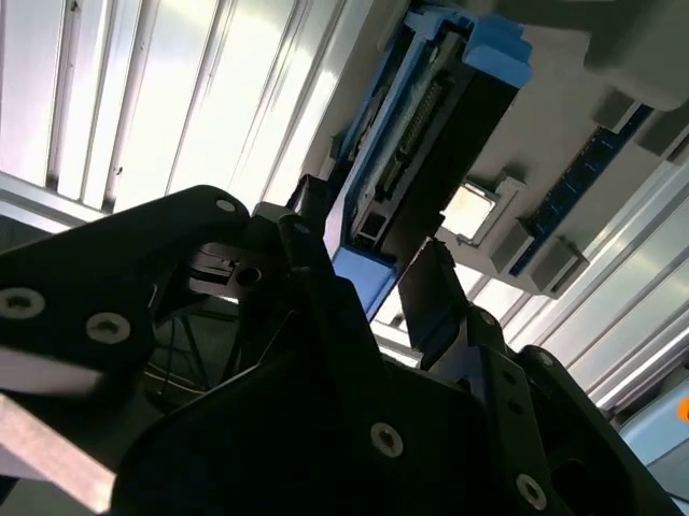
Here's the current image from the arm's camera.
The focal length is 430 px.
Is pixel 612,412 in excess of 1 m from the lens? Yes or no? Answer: no
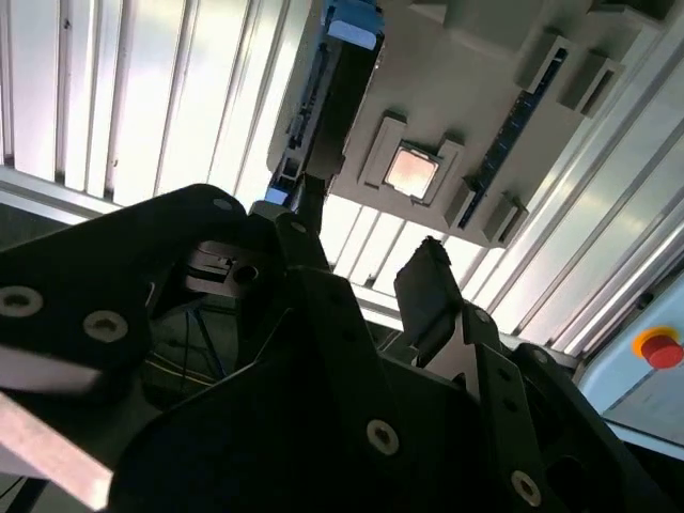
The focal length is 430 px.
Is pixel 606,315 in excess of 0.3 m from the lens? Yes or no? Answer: yes
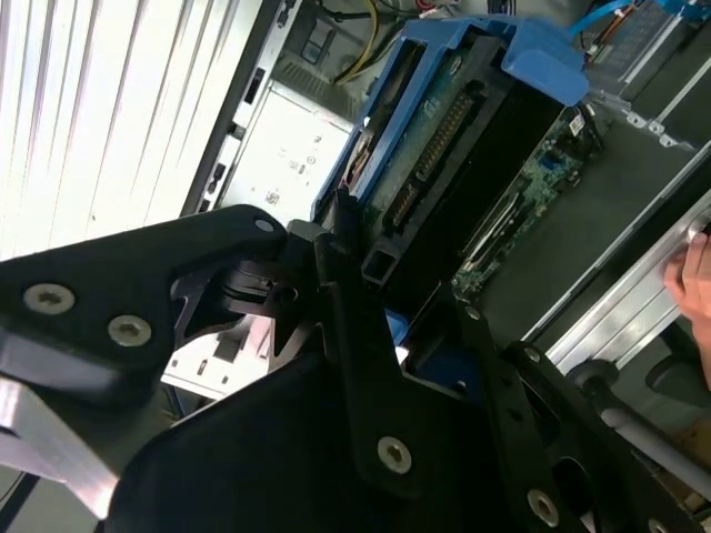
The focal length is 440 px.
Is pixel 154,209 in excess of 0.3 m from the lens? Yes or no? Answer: yes
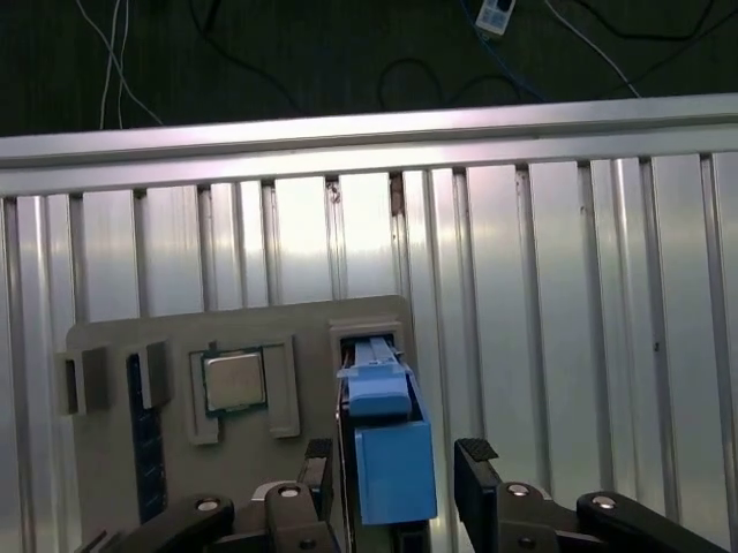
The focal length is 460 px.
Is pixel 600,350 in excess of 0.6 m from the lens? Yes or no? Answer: no
